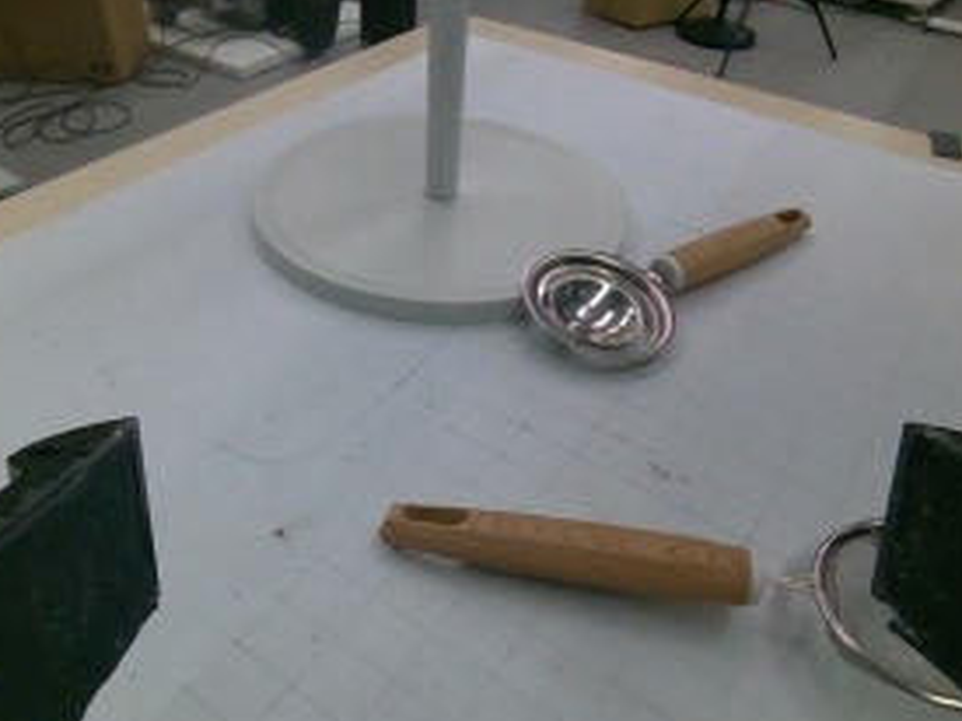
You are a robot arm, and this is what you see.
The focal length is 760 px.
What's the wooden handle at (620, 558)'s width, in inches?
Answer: 0.8 in
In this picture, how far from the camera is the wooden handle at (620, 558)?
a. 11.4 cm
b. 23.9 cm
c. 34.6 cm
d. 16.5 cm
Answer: b.
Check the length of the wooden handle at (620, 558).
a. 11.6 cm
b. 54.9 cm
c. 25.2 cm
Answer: a.
